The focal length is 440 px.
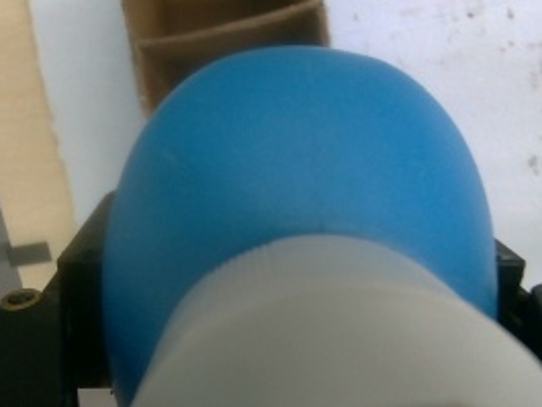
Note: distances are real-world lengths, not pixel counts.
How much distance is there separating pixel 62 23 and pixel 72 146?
0.348 feet

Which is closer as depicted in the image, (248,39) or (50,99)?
(248,39)

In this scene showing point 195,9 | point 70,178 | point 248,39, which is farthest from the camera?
point 70,178

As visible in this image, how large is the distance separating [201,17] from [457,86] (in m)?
0.224

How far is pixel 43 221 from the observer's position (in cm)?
39.9

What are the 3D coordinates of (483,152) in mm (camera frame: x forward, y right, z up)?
(405, 183, 45)

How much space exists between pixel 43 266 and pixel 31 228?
4.0cm

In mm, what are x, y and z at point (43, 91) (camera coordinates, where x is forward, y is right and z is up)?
(375, -203, 101)

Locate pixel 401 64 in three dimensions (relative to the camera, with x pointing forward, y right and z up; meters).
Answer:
(0.386, 0.109, 0.118)

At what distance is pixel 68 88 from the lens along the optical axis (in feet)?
1.224

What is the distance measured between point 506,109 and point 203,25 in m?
0.267

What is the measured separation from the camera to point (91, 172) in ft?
1.273

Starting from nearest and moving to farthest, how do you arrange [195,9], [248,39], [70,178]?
[248,39] < [195,9] < [70,178]

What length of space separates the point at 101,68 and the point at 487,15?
0.328 metres

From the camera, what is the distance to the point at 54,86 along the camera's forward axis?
372 mm

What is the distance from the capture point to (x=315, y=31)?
8.98 inches

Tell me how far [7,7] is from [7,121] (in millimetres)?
99

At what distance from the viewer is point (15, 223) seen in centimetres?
39.9

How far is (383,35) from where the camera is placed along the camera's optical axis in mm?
381

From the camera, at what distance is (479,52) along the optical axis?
388 mm

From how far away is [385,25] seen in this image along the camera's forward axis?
37.9 centimetres

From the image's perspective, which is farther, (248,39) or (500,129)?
(500,129)

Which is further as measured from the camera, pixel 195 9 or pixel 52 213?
pixel 52 213
